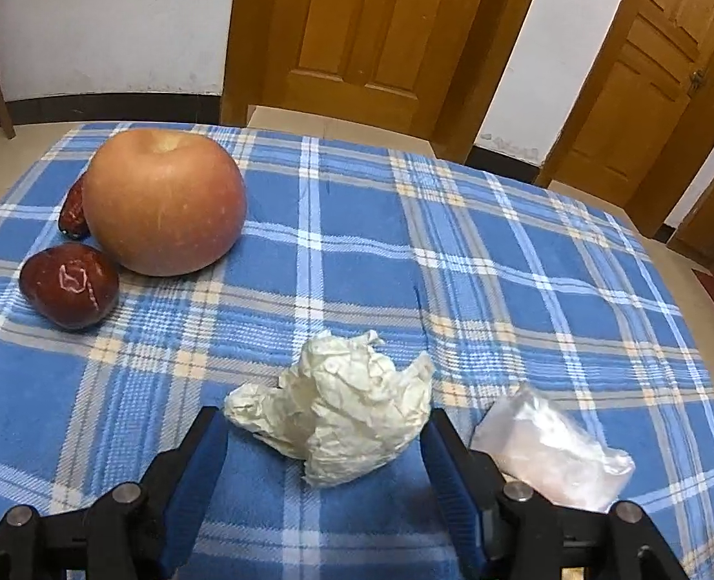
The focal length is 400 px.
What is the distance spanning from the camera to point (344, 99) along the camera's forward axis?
1530mm

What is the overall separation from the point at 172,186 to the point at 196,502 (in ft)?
0.371

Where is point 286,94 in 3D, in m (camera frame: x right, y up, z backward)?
(-0.282, 0.822, -1.501)

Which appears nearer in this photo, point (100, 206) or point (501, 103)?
point (100, 206)

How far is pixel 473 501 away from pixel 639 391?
197 millimetres

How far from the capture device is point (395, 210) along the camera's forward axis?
245 mm

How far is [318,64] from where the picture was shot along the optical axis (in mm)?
1411

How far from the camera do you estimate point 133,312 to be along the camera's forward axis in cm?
15.3

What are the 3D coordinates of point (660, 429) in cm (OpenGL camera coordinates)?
(19.0, -8.1, -18.1)

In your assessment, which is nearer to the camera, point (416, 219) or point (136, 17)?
point (416, 219)

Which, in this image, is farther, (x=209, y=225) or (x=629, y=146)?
(x=629, y=146)

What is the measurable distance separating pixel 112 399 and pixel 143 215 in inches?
2.84

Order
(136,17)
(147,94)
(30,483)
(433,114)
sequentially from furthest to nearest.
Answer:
(433,114)
(147,94)
(136,17)
(30,483)

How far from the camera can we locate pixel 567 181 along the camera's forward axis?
1.821 m

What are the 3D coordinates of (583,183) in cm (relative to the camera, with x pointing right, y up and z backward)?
(121.9, 58.1, -182.6)

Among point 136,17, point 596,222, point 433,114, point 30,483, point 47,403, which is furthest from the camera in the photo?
point 433,114

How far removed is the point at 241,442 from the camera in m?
0.130

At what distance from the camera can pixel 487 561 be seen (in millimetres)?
61

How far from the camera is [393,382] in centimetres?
9.9

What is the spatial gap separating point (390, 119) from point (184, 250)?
1.631 meters

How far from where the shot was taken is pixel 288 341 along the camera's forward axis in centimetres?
16.4

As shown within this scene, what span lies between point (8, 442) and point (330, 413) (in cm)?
12.8

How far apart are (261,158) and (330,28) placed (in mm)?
1399
